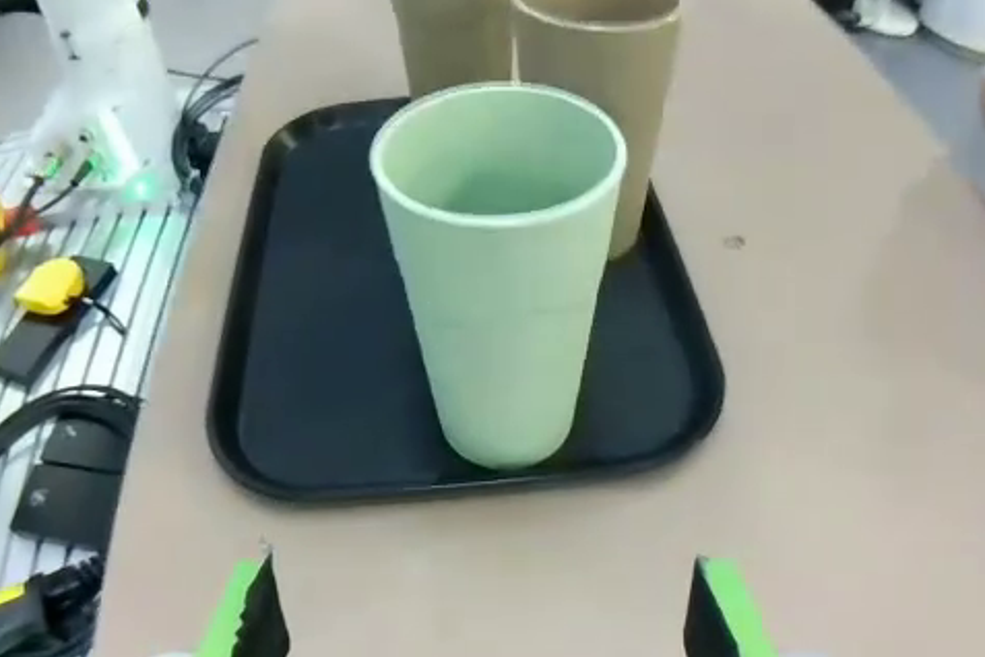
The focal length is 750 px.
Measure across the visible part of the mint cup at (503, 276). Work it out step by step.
Physical size: about 7.1 cm
Opposite edges: (401, 276), (601, 276)
Size in pixels = 601 - 401 = 200 px
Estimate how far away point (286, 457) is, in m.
0.362
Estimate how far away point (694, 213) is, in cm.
47.0
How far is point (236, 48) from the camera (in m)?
2.515
